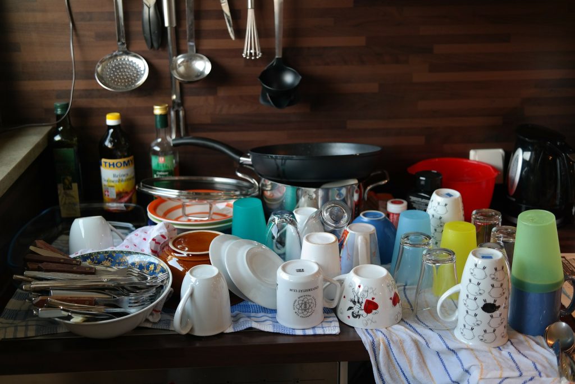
How far does the camera sit from the black frying pan at 300,159?
Looks like 5.8 ft.
Before I go further, how long is the metal pot at 319,194?
About 0.9 ft, I think.
What is the longest measurement of the glass lid at 198,188?
Around 0.9 ft, longest side.
